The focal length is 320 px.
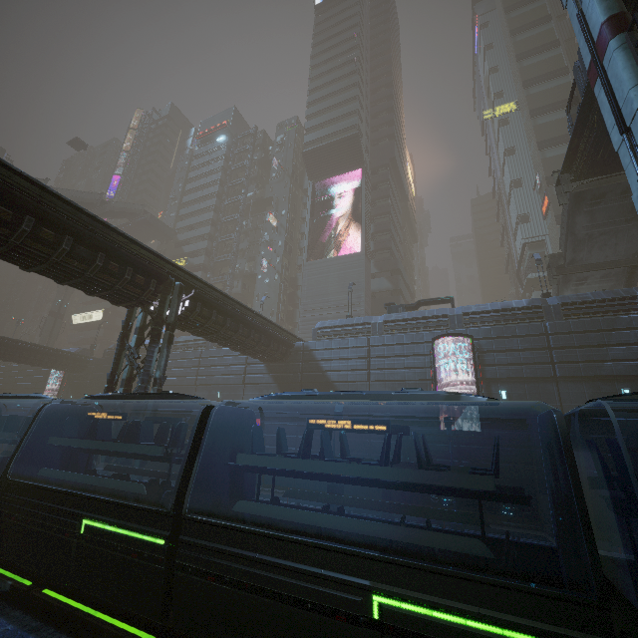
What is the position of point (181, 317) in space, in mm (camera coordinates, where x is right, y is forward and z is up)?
(-8030, 18688, 88)

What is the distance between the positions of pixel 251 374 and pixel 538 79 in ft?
189

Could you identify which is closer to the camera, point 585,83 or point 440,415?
point 585,83

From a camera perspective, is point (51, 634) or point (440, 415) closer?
point (51, 634)

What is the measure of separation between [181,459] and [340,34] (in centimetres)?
7215

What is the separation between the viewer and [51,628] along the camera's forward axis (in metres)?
8.58

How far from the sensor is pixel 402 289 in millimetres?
42562

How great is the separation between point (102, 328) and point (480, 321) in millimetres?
70025

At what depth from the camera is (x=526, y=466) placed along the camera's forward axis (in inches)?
748

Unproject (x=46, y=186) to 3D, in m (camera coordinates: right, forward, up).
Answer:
(-9.85, 11.52, 4.77)

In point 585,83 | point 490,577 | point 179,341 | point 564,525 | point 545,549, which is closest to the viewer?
point 490,577

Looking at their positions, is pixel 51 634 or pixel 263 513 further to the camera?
pixel 51 634

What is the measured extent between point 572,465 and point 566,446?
0.95 feet

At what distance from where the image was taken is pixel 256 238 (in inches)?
2136

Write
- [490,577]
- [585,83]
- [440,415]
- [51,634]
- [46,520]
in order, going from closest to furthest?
[490,577], [51,634], [46,520], [585,83], [440,415]

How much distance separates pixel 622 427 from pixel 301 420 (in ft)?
66.3

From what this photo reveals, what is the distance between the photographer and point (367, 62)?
5759cm

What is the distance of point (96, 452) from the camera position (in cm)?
1105

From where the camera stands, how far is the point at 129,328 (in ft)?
58.4

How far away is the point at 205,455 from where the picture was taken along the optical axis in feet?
27.2

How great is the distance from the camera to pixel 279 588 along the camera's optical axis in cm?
620

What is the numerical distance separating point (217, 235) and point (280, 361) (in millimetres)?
35299

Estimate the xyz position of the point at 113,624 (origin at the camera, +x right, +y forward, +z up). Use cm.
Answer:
(-551, 854, -818)
